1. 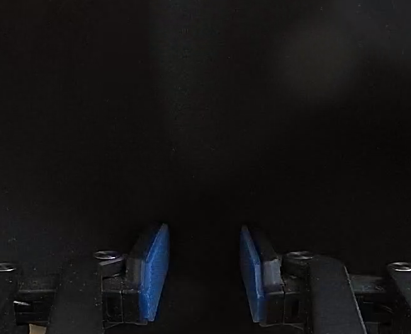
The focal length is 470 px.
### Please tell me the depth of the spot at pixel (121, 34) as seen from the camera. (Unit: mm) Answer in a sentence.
The spot at pixel (121, 34) has a depth from the camera of 126 mm.

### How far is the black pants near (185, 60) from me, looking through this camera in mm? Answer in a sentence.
Relative to the camera, the black pants near (185, 60) sit at a depth of 128 mm.

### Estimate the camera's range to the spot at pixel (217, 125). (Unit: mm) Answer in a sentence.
From where the picture was taken, the spot at pixel (217, 125) is about 131 mm away.

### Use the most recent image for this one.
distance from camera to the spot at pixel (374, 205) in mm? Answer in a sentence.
The depth at the spot at pixel (374, 205) is 139 mm.

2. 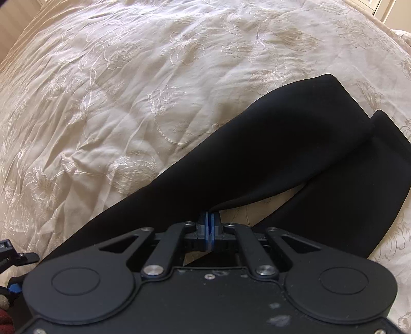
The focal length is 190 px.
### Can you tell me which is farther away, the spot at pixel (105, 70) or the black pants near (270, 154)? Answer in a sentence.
Of the spot at pixel (105, 70) and the black pants near (270, 154), the one farther from the camera is the spot at pixel (105, 70).

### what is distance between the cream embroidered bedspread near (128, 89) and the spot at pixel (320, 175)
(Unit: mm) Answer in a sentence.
From the cream embroidered bedspread near (128, 89) to the spot at pixel (320, 175) it is 219 mm.

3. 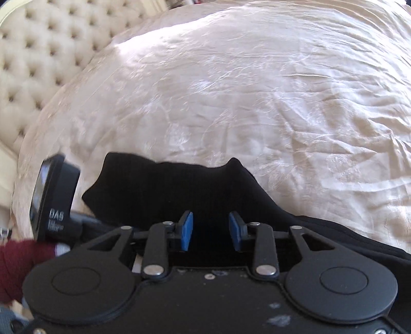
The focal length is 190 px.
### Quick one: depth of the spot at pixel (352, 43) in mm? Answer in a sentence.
The camera sees the spot at pixel (352, 43) at a depth of 349 mm.

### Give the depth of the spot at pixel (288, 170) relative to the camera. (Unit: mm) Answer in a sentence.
The spot at pixel (288, 170) is at a depth of 243 mm.

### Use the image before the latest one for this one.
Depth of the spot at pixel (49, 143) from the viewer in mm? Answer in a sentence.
Relative to the camera, the spot at pixel (49, 143) sits at a depth of 194 mm.

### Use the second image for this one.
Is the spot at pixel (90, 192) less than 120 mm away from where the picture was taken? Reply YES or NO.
NO.

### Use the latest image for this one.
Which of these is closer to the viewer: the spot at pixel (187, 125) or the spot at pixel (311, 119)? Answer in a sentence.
The spot at pixel (187, 125) and the spot at pixel (311, 119) differ in depth, and the closer of them is the spot at pixel (311, 119).

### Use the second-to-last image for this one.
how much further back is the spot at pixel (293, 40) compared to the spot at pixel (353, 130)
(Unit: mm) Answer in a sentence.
Along the viewing axis, the spot at pixel (293, 40) lies beyond the spot at pixel (353, 130) by 61 mm.

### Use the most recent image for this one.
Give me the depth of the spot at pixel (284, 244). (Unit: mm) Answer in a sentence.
The spot at pixel (284, 244) lies at roughly 84 mm from the camera.

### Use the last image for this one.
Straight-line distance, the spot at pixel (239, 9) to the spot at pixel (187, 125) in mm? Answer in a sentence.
The estimated distance from the spot at pixel (187, 125) to the spot at pixel (239, 9) is 863 mm.

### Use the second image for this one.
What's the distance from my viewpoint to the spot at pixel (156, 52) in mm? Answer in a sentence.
In camera coordinates, the spot at pixel (156, 52) has a depth of 206 mm.

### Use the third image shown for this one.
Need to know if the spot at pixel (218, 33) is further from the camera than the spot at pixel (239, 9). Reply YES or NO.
NO.

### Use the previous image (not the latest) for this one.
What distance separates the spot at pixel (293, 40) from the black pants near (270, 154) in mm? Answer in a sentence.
The black pants near (270, 154) lie at a distance from the spot at pixel (293, 40) of about 178 mm.

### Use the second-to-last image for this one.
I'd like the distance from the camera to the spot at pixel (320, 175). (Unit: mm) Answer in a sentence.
The depth of the spot at pixel (320, 175) is 135 mm.

